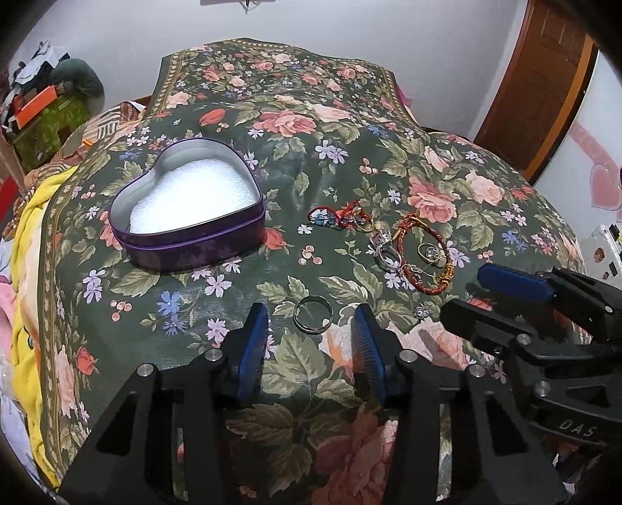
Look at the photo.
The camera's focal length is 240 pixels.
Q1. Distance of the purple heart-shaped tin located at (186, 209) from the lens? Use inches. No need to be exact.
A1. 5 inches

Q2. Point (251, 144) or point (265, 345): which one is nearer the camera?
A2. point (265, 345)

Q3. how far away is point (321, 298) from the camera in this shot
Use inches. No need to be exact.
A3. 5 inches

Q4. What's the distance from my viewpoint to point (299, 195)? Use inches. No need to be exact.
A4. 7 inches

